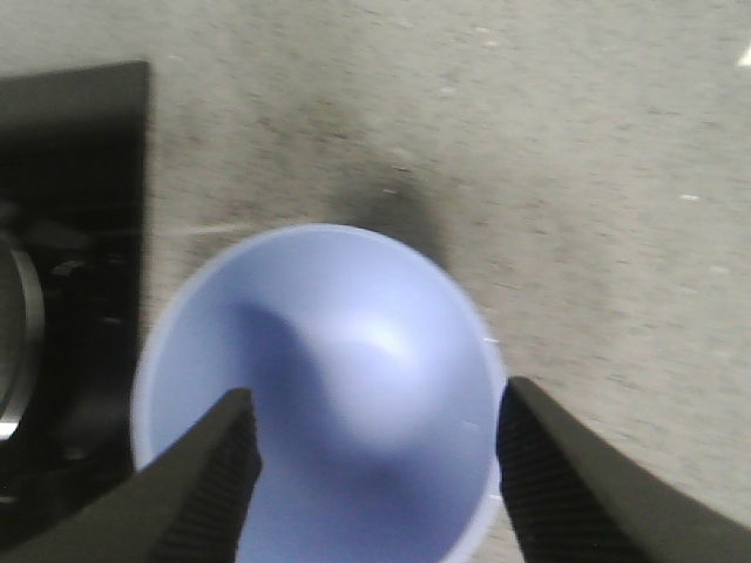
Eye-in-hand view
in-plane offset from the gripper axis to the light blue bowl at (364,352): Left 0.6 centimeters, down 7.1 centimeters.
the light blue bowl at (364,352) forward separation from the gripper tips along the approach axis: 15.9 centimeters.
